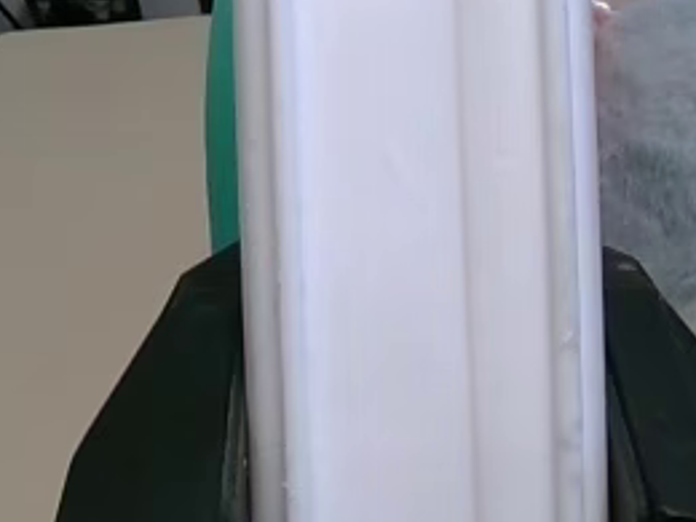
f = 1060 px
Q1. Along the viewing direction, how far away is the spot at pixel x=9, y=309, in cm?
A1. 49.2 cm

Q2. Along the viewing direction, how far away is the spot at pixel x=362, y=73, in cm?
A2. 8.2 cm

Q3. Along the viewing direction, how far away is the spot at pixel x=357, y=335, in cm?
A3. 8.2 cm

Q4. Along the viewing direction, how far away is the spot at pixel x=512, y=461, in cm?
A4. 8.4 cm

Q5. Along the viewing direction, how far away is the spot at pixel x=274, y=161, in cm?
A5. 8.2 cm

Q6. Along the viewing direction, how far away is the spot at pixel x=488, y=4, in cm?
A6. 8.4 cm

